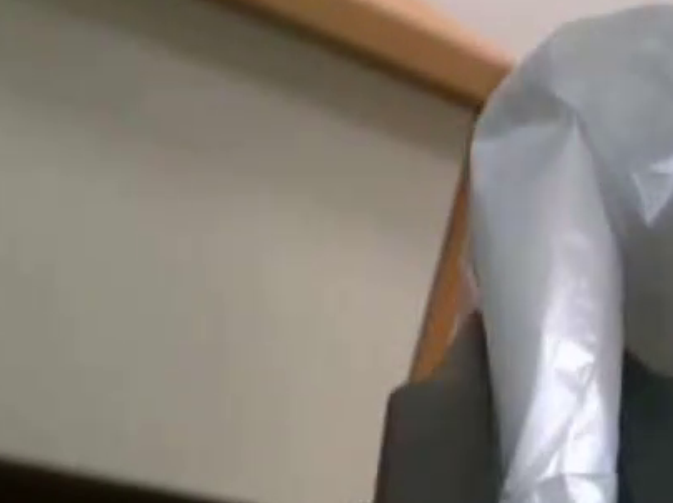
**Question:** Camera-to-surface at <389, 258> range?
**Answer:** It's about 31.4 centimeters away.

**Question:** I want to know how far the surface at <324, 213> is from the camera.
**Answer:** It's 30.5 centimeters away.

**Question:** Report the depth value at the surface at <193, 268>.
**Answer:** Depth: 30.3 centimeters.

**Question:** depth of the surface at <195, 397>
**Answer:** Estimated at 31.4 centimeters.

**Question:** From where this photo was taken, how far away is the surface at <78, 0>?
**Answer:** Around 27.6 centimeters.

